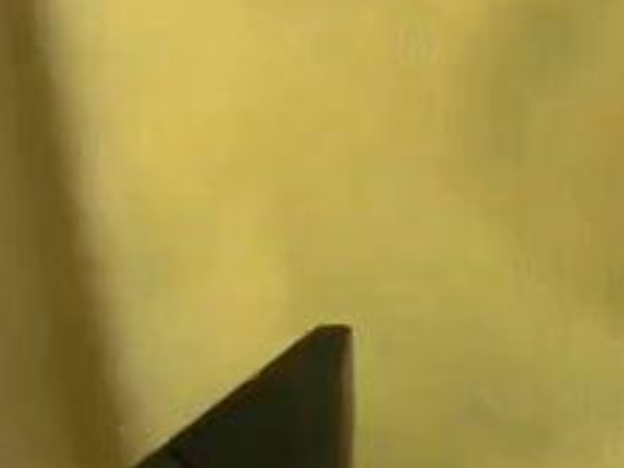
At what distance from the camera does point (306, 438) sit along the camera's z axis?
0.254ft

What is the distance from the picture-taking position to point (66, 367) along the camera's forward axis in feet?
0.765

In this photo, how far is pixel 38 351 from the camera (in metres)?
0.235

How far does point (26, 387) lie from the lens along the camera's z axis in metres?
0.234
